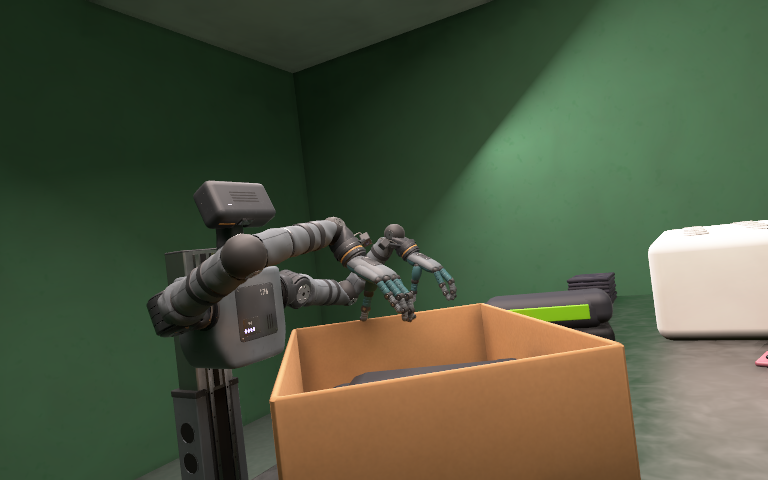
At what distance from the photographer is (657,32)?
10.151 feet

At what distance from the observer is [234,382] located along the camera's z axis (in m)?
1.33

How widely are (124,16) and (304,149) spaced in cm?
173.5

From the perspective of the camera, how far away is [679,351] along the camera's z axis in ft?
4.50

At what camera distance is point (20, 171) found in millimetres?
2577

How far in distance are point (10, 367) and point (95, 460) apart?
2.259ft

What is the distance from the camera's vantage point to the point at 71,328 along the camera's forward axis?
2.70 m

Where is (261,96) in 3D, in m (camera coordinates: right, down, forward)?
(-1.007, -1.179, 4.165)

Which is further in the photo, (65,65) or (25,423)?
(65,65)

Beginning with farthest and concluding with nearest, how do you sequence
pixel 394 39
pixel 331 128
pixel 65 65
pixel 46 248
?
pixel 331 128 → pixel 394 39 → pixel 65 65 → pixel 46 248

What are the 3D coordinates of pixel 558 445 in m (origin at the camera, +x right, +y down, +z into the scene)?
(0.212, 0.249, 0.615)

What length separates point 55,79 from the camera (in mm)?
2775

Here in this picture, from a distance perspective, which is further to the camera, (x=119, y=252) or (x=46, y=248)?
(x=119, y=252)

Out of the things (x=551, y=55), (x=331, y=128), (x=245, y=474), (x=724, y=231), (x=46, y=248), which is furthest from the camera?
(x=331, y=128)

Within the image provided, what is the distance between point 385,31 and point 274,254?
3394 millimetres

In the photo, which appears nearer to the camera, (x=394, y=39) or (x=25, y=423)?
(x=25, y=423)

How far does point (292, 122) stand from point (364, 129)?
28.01 inches

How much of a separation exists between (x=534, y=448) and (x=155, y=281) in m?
3.01

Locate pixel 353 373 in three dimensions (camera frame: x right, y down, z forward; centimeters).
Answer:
(-6.7, 29.5, 112.1)

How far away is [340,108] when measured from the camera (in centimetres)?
430.6

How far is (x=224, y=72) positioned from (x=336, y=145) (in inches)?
41.43

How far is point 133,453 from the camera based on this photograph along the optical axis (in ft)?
9.58

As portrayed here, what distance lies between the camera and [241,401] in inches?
143.19
